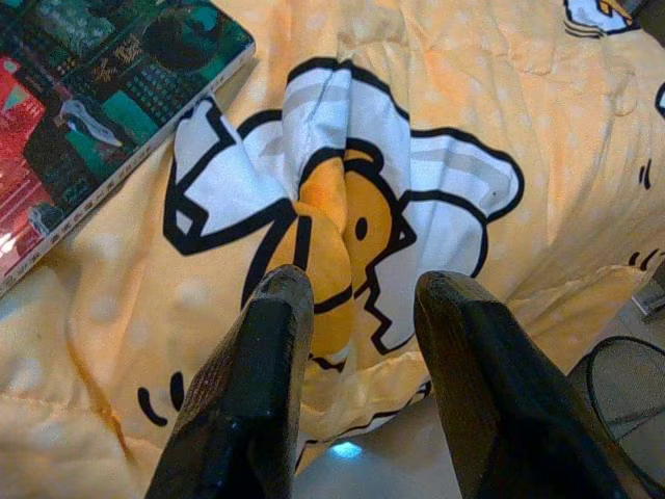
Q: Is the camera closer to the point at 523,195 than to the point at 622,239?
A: yes
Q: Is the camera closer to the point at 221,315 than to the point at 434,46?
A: yes
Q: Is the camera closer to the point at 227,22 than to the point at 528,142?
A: yes
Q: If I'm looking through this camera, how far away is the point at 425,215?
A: Measured from the camera, the point at 425,215 is 23.6 centimetres away.
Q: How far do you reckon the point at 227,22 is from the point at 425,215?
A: Measured in 3D, the distance from the point at 227,22 to the point at 425,215 is 14.1 centimetres.
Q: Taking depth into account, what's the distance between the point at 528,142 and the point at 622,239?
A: The point at 528,142 and the point at 622,239 are 18.4 centimetres apart.
